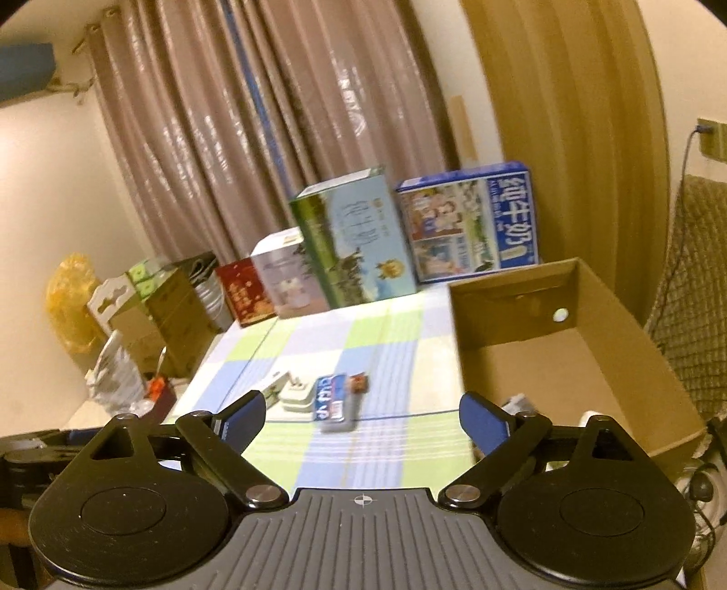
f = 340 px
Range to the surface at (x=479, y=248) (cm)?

67.7 cm

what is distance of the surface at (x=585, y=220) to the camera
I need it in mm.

683 mm

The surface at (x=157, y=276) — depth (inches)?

54.4 in

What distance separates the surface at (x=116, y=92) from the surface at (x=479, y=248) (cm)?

213.3 cm

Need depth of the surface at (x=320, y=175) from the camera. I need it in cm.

151.0 cm

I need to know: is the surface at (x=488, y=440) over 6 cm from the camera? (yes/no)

yes

